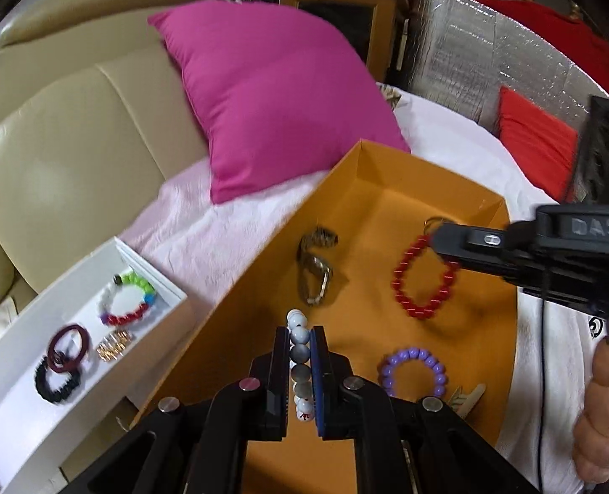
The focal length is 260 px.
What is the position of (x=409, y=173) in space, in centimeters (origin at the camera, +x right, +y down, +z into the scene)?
(13.0, -9.3, 29.5)

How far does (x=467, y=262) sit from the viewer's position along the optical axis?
0.401 feet

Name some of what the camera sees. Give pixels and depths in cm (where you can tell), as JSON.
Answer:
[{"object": "purple bead bracelet", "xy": [414, 372]}, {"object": "cream sofa", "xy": [52, 148]}, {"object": "magenta cushion", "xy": [279, 93], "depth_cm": 26.5}, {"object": "white cloth", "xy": [220, 232], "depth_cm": 26.7}, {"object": "white tray", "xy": [14, 404]}, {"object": "orange box", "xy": [384, 160], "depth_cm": 30.0}]

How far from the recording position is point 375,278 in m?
0.226

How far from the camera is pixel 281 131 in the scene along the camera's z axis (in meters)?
0.278

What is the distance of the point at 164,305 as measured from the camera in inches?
7.84

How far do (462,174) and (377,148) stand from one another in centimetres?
29.2

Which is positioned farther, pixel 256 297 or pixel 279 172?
pixel 279 172

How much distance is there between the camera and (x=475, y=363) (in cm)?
16.8

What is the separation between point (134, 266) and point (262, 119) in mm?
207

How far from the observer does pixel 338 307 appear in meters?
0.206

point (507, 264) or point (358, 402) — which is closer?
point (358, 402)

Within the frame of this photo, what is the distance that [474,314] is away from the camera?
0.657 ft

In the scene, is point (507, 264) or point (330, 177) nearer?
point (507, 264)

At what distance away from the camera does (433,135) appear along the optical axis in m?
0.513

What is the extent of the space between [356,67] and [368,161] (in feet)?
0.680

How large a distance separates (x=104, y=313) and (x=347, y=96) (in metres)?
0.399

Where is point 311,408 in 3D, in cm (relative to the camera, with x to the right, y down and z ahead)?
(0.4, 7.6, 10.4)
